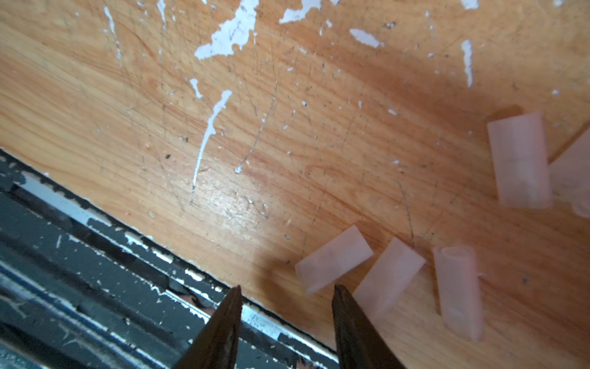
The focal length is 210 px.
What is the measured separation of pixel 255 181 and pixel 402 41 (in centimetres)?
9.4

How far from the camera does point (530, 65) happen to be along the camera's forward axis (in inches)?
3.57

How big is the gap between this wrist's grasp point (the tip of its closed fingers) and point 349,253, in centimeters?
3.7

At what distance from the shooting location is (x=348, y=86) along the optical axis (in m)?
0.099

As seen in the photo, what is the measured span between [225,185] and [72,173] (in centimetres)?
9.2

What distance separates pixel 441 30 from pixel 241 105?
98 mm

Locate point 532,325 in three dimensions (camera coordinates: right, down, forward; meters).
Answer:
(0.117, 0.066, 0.099)

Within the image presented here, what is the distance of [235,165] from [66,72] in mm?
107

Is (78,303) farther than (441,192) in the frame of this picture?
Yes

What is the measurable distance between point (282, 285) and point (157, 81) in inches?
4.78

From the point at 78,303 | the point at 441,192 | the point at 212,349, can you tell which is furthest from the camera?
the point at 78,303

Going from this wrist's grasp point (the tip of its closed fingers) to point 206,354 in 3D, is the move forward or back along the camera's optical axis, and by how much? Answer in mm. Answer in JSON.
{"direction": "back", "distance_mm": 35}

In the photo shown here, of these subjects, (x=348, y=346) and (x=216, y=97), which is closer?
(x=348, y=346)

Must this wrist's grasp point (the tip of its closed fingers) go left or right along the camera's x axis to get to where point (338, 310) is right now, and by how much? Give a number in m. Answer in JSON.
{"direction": "right", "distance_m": 0.022}

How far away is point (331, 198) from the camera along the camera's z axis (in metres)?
0.104

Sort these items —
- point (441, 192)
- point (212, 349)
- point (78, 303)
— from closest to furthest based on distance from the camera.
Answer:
point (212, 349)
point (441, 192)
point (78, 303)

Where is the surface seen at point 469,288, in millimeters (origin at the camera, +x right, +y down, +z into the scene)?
(79, 45, 90)

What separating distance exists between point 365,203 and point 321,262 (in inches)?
1.42

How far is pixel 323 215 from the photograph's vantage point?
0.105 meters

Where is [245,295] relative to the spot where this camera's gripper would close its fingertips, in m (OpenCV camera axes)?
(-0.023, 0.010, 0.020)

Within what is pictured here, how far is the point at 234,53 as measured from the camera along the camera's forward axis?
0.104m

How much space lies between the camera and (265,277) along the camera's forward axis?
0.111 metres

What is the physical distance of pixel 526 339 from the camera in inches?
3.93

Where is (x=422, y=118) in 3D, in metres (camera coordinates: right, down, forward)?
(0.063, -0.027, 0.097)

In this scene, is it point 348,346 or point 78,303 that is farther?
point 78,303

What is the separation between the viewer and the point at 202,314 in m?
0.122

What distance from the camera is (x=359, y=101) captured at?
0.099 m
